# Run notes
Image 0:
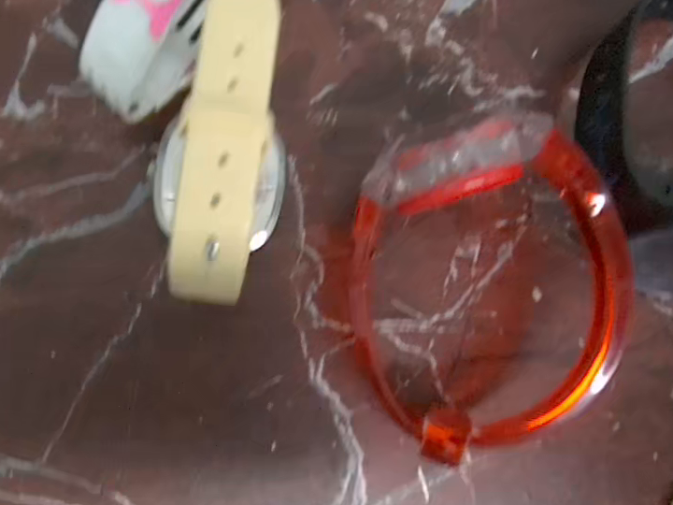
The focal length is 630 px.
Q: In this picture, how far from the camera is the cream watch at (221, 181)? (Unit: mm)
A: 112 mm
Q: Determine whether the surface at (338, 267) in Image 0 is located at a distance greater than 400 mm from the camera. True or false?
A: false
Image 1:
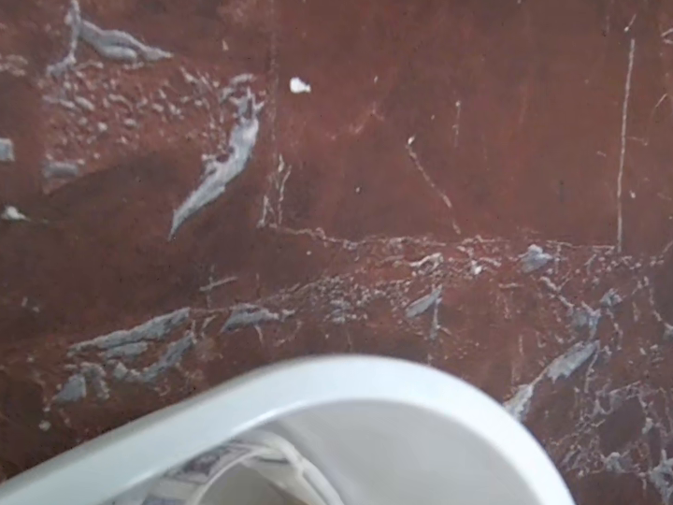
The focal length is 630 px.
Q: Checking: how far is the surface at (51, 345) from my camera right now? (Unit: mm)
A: 125 mm
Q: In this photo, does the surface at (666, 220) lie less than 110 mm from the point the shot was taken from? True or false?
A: false
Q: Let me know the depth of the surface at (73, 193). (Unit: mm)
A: 132 mm
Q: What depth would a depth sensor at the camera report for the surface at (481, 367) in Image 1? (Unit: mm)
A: 187 mm
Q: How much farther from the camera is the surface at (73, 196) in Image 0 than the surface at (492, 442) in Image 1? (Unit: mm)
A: 65 mm
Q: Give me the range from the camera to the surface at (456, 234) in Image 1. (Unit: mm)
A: 186 mm
